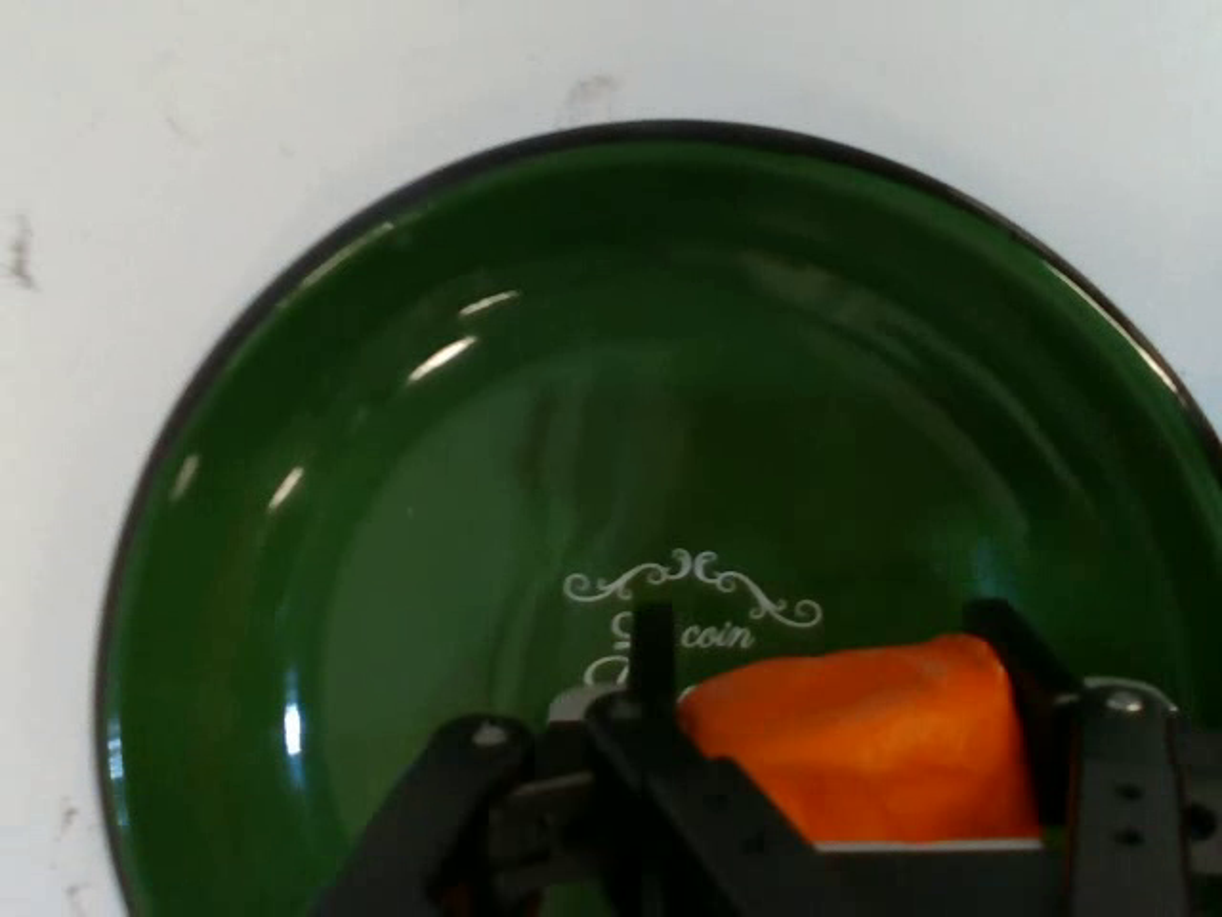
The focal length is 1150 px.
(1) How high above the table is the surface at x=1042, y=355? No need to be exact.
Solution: Approximately 18 millimeters.
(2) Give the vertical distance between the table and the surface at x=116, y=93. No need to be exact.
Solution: Approximately 0 millimeters.
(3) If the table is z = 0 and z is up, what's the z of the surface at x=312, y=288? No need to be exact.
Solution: Approximately 28 millimeters.
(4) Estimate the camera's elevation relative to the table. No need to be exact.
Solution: Approximately 246 millimeters.
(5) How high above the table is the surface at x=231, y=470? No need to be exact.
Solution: Approximately 21 millimeters.
